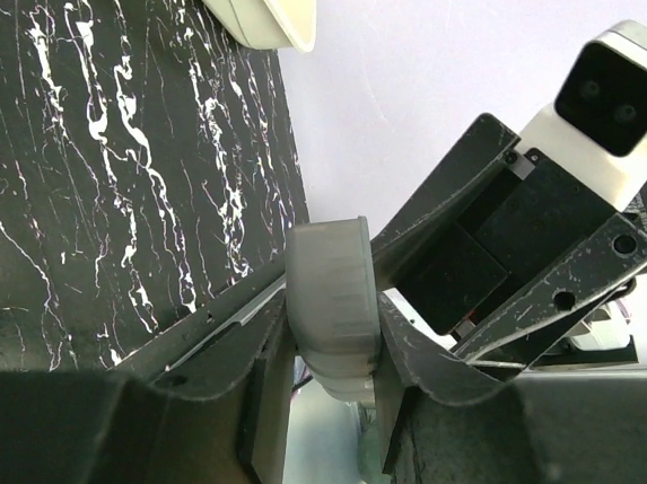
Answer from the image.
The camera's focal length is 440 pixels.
Question: Which is the more distant of pixel (36, 445) and pixel (514, 333)?
Answer: pixel (514, 333)

Question: Depth reading at pixel (456, 123) (millimeters)?
Answer: approximately 739 mm

Question: From the camera, how far is pixel (81, 430) (millimeters)?
Answer: approximately 32 mm

Question: How far is pixel (641, 6) from where the picture was taken (millimeters)?
Answer: approximately 623 mm

Question: Which is the far one, pixel (534, 320) or pixel (88, 254)?
Answer: pixel (88, 254)

